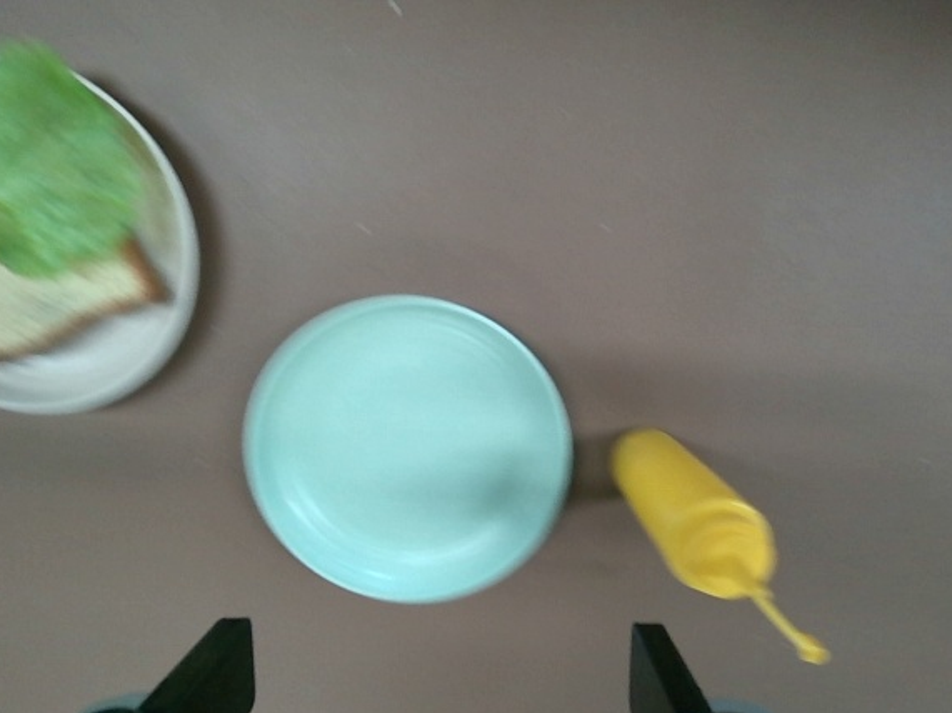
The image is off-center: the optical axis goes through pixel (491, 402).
Q1. Measured from the gripper fingertips, where does the lettuce leaf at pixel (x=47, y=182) sit? Use centimetres and the camera axes x forward, y left, z up, and give x, y, z.
A1. (18.0, 22.8, 17.8)

Q2. How is the yellow squeeze bottle positioned relative to the camera? Give its x, y, z in centimetres, where the axes are x forward, y left, z up.
A2. (28.7, -9.8, -6.0)

